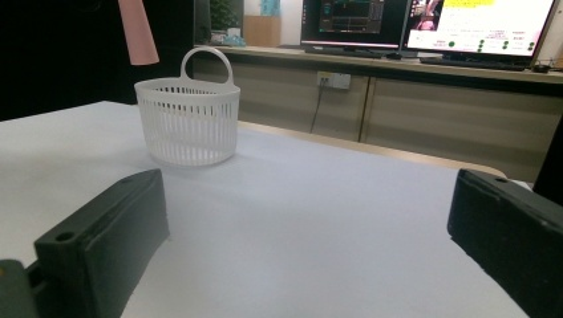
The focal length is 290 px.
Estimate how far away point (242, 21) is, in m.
2.523
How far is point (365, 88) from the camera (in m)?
1.461
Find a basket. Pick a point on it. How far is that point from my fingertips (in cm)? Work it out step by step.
Where the fingertips would meet: at (303, 180), depth ≈ 11.2 cm
Basket: at (189, 107), depth ≈ 33.2 cm
Ahead = object depth - fingertip depth = 33.2 - 11.2 = 22.0 cm
Right of the fingertips ≈ -11.4 cm
Down from the fingertips ≈ -6.7 cm
Straight-line distance = √(ahead² + right² + down²) = √(22.0² + (-11.4)² + (-6.7)²) = 25.7 cm
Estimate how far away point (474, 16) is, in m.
1.425
